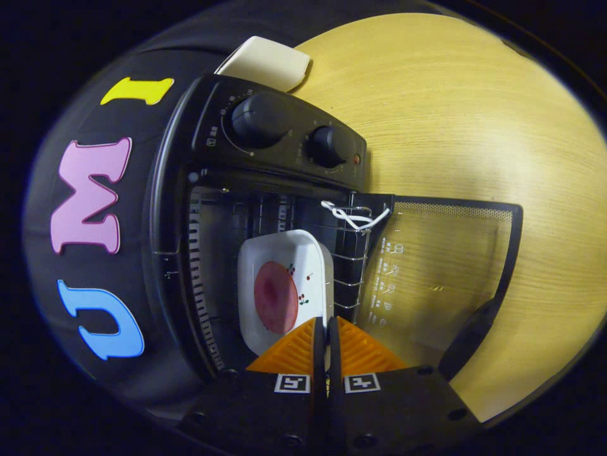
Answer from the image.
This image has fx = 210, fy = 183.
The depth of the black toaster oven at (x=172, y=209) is 9 cm.
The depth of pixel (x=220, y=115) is 9 cm.
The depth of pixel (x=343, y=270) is 19 cm.
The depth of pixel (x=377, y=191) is 21 cm.
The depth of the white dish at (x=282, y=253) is 19 cm.
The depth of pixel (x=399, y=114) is 19 cm.
